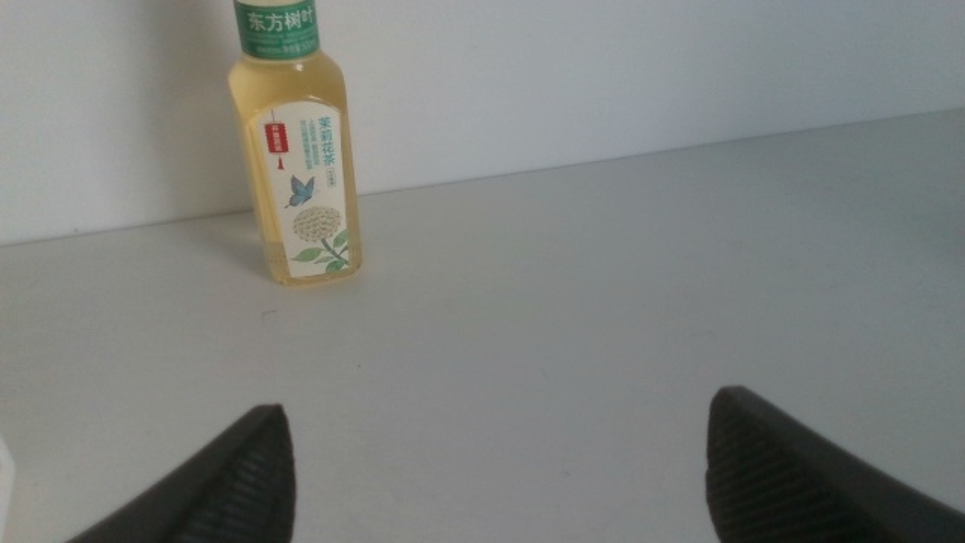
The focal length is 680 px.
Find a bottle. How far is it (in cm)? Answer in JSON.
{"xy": [294, 151], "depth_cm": 38.6}
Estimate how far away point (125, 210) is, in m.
0.484
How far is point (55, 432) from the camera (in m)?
0.353
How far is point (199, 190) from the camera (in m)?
0.494
